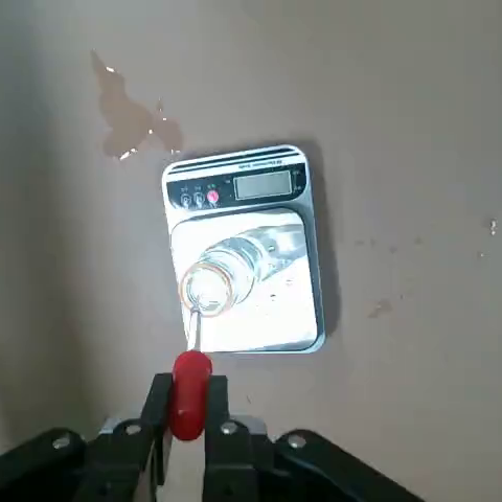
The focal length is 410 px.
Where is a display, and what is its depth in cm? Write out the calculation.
Position in the image: (263, 186)
Edge pixels: (235, 188), (290, 182)
Size in pixels = √((290 − 235)² + (188 − 182)²) = 55 px
Actual size ≈ 5.3 cm
Depth = focal length × actual size / size in pixels = 410 × 5.3 / 55 = 39.5 cm
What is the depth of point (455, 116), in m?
0.343
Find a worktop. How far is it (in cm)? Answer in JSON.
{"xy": [421, 397], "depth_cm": 40.2}
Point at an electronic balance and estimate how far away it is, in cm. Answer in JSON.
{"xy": [281, 324], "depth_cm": 39.6}
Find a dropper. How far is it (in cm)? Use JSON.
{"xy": [189, 403], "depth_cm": 13.5}
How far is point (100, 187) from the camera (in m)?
0.463
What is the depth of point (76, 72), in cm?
44.3
